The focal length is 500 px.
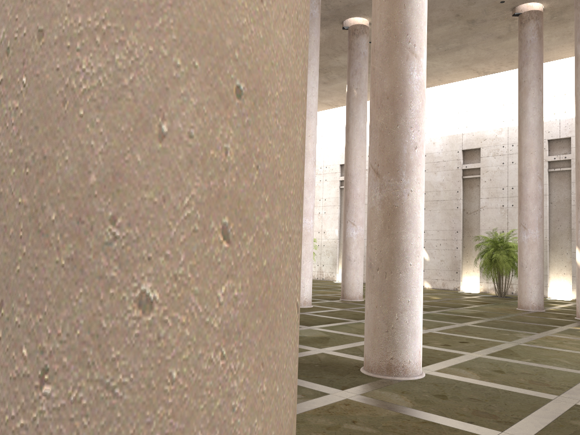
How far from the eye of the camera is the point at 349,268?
59.7 ft

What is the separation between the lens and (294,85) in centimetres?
106

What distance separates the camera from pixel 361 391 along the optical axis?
6.00 m

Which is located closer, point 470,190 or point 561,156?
point 561,156

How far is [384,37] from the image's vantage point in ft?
23.3

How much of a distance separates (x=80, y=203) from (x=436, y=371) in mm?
7165

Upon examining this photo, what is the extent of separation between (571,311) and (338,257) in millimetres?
15846

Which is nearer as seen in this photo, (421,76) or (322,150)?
(421,76)

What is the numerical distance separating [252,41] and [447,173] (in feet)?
89.5

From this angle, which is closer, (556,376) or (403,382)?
(403,382)

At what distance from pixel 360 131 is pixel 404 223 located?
482 inches

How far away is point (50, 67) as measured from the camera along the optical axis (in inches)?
32.1

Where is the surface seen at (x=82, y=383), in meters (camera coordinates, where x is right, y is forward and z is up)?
(-0.32, 0.78, -0.26)

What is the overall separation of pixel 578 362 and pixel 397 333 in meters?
3.72

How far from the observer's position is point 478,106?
25.9m

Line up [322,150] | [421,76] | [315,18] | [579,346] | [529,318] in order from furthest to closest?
[322,150] > [315,18] > [529,318] > [579,346] > [421,76]

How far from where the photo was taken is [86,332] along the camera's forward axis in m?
0.79

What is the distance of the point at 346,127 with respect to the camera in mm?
18835

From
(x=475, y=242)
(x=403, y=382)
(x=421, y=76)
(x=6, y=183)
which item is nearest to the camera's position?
(x=6, y=183)

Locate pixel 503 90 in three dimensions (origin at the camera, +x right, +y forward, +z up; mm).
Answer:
(10669, 25129, 6361)

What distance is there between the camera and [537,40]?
17256 millimetres

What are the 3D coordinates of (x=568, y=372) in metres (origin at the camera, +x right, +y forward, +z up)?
(4.10, 7.39, -2.29)

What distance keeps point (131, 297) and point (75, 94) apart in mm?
340
